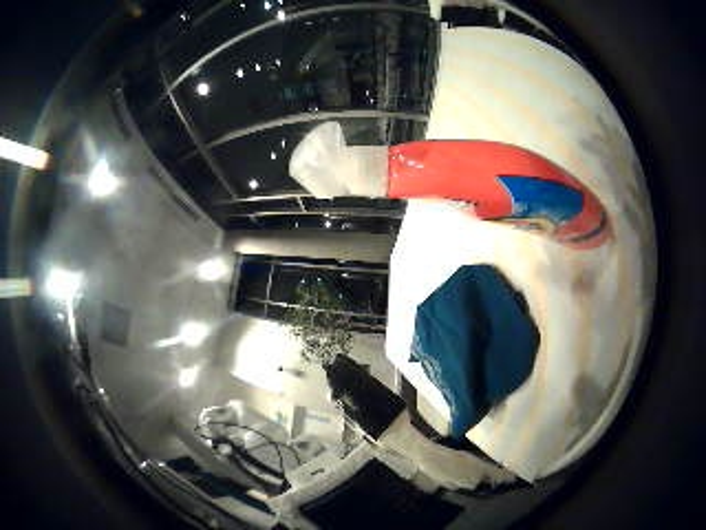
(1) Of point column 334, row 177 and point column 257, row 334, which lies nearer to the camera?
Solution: point column 334, row 177
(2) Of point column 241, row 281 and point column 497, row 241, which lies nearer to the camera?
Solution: point column 497, row 241
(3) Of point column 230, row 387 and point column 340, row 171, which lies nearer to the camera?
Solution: point column 340, row 171
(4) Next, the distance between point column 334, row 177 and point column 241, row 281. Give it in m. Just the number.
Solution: 4.82
